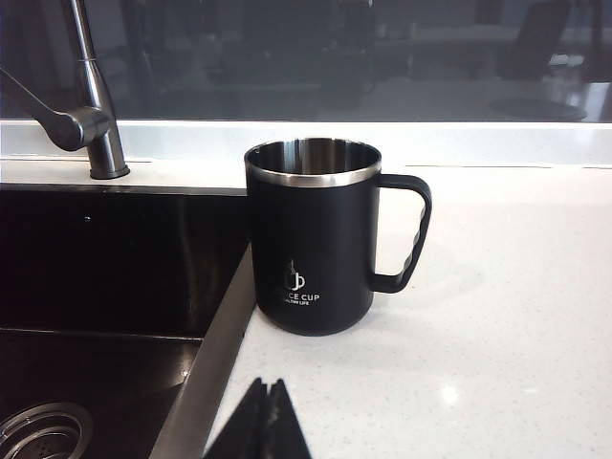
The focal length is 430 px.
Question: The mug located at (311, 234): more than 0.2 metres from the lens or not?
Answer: yep

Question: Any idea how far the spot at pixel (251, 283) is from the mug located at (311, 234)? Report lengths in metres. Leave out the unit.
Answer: 0.104

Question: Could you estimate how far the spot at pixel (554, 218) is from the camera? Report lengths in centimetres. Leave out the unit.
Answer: 44.2

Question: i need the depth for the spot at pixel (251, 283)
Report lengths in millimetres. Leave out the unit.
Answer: 325

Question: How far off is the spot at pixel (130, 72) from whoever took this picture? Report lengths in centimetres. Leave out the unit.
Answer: 59.1

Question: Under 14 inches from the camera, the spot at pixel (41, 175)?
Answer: nope

